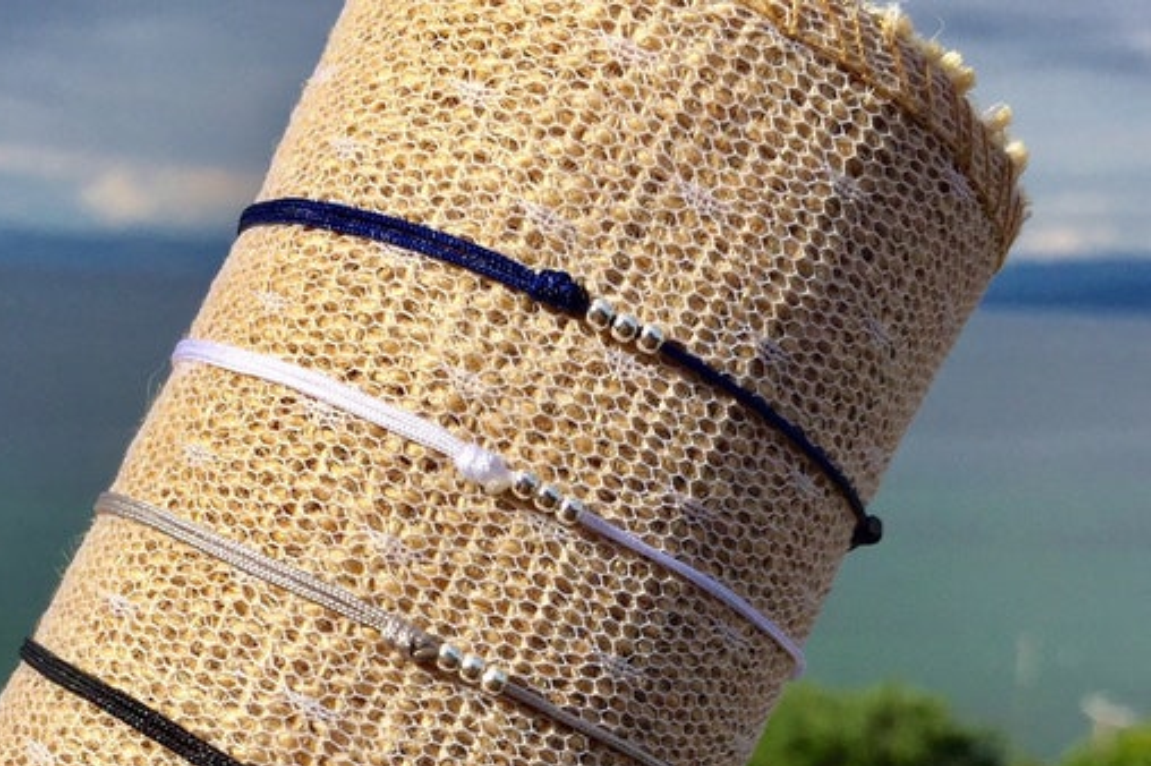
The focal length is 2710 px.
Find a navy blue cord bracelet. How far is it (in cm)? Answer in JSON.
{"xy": [565, 302], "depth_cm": 23.2}
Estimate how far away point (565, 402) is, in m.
0.23
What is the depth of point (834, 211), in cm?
23.8
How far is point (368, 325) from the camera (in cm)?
23.7
